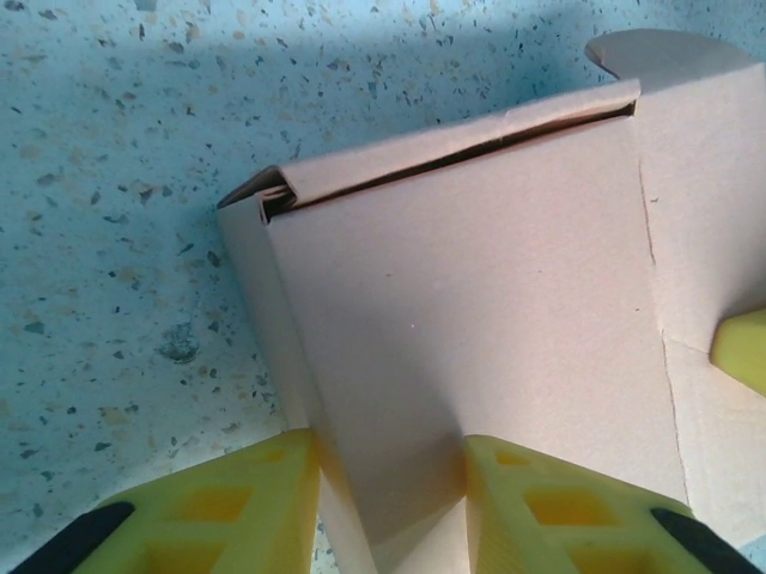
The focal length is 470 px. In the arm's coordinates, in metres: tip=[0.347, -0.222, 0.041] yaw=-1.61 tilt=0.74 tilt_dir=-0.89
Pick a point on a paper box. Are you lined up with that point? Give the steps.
Paper box: pixel (520, 275)
Going straight down, the gripper lands at: (389, 457)
Offset right in the picture ≈ 0.026 m
Offset up in the picture ≈ 0.037 m
Picture right, in the arm's axes = (cos(yaw), sin(yaw)) = (cos(-1.61), sin(-1.61)) = (-0.039, -0.999)
Picture up, in the arm's axes = (-sin(yaw), cos(yaw)) = (0.999, -0.039)
Move = offset right × picture right + offset up × picture up = 0.026 × (-0.039, -0.999) + 0.037 × (0.999, -0.039) = (0.036, -0.027) m
New position = tip + move = (0.347, -0.222) + (0.036, -0.027) = (0.383, -0.249) m
Length of the move = √(0.036² + (-0.027)²) = 0.045 m
Lined up (within 0.02 m)? 0.045 ≥ 0.02, so no
